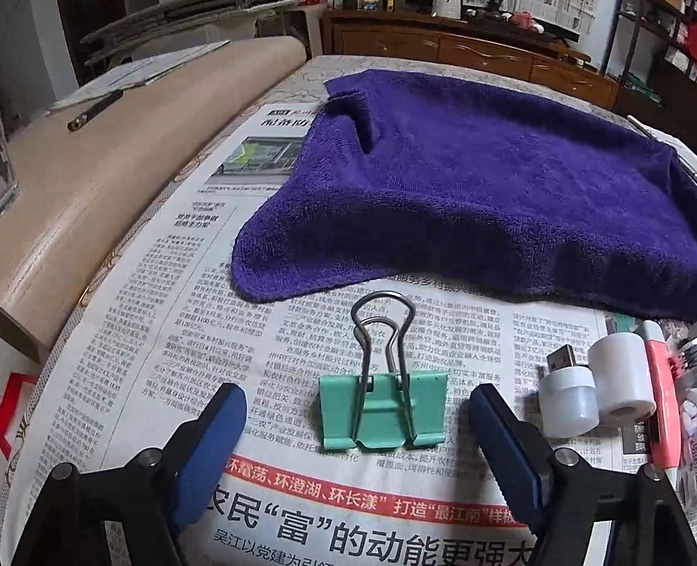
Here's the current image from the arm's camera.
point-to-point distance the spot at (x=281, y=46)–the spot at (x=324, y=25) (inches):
67
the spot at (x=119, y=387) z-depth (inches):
5
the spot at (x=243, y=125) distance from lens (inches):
11
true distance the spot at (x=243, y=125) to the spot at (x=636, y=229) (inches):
13
